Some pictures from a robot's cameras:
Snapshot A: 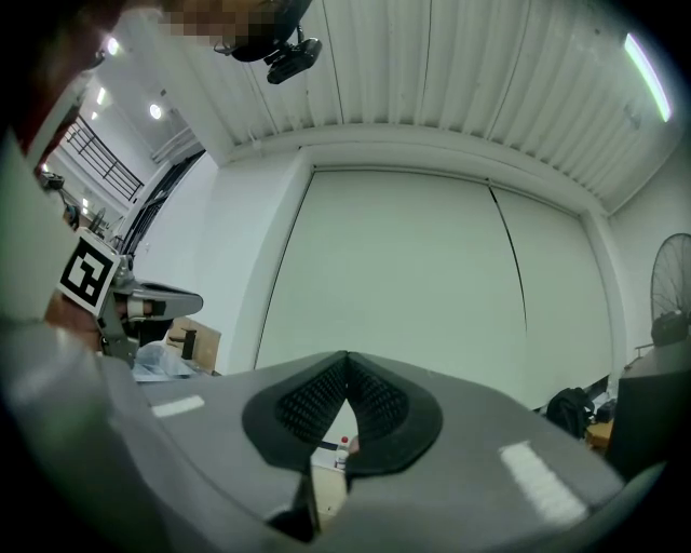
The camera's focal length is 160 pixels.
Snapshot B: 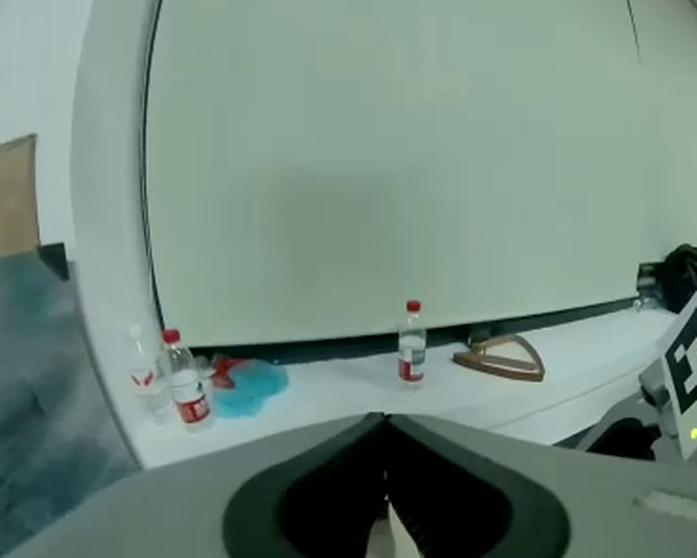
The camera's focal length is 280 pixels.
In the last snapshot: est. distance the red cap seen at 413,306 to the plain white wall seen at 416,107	20 in.
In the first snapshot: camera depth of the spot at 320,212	48 in.
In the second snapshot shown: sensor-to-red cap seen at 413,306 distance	25 in.
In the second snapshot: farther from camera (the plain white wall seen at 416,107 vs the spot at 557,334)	The spot at 557,334.
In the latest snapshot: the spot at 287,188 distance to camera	25 in.
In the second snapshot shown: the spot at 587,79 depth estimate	28 in.
